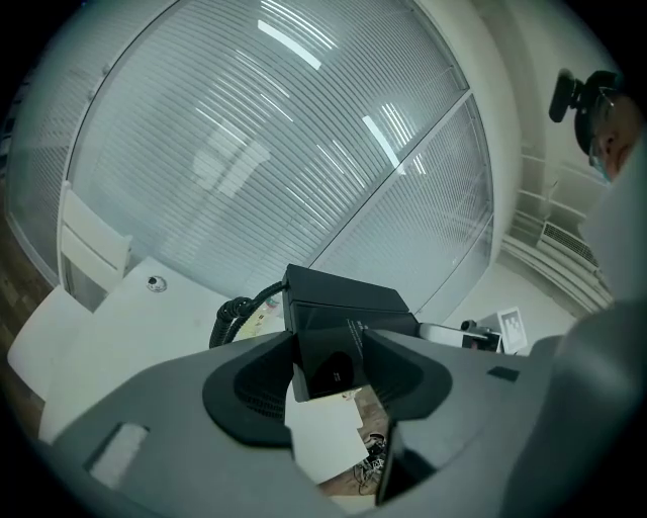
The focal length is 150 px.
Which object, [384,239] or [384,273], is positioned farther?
[384,273]

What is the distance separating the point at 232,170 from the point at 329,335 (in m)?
0.498

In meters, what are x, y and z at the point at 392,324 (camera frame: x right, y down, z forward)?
(0.059, 0.057, 0.119)

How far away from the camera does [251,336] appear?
0.454m

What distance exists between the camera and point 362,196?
547 millimetres

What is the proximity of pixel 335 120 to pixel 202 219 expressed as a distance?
0.525 metres

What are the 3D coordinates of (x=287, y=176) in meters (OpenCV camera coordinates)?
(-0.115, -0.256, 0.436)

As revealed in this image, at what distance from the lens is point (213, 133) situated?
301 millimetres

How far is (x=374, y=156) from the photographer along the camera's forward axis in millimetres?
481

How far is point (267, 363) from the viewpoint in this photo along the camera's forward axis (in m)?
0.060

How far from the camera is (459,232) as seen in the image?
0.889 metres

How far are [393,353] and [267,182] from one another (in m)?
0.504

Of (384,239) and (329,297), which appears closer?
(329,297)

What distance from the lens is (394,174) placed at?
1.750 ft

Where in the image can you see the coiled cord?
[234,317]

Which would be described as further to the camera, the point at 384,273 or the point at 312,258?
the point at 384,273

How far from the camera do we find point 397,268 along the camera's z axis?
2.654 feet

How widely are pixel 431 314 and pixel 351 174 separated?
5.329 feet
